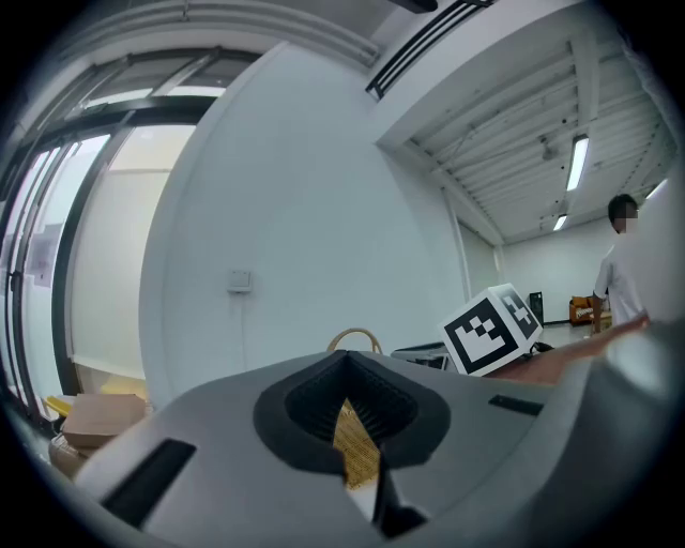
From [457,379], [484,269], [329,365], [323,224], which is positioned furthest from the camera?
[484,269]

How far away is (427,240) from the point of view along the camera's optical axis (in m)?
1.24

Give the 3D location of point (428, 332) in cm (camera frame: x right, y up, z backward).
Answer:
(58.8, -42.8, -103.9)

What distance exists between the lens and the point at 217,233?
0.50 m

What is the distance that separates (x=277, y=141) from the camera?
685 mm

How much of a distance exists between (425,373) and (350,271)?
70.7 centimetres

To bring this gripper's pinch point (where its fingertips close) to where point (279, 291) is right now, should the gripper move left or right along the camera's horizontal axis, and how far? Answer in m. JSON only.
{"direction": "left", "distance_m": 0.262}

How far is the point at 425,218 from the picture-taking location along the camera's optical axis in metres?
1.30

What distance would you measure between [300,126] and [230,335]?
1165mm

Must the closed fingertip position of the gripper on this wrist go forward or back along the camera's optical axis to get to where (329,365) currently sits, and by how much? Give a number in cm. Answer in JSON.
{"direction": "back", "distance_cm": 2.2}

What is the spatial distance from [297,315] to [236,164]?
0.72 metres

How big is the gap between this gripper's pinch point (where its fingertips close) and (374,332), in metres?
0.74

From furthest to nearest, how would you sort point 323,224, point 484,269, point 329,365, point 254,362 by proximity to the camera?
point 484,269, point 323,224, point 254,362, point 329,365

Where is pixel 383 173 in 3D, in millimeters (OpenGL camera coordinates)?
(286, 746, -1097)

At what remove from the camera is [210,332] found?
43.9 centimetres

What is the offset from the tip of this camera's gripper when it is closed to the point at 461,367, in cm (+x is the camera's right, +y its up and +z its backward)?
(10.2, -3.7, -1.1)

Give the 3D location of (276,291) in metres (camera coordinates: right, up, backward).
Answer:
(-0.265, -0.074, -0.589)

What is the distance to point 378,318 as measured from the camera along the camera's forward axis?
81.9 centimetres

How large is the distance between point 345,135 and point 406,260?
1.00 metres

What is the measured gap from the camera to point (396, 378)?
7.2 centimetres

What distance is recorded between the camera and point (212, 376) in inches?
15.95

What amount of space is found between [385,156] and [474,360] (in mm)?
1517

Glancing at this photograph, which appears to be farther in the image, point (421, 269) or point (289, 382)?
point (421, 269)

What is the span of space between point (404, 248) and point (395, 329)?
1.705 ft

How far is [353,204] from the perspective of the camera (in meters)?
0.87

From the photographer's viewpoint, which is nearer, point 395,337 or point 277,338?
point 277,338

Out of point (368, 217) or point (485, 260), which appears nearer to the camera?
point (368, 217)
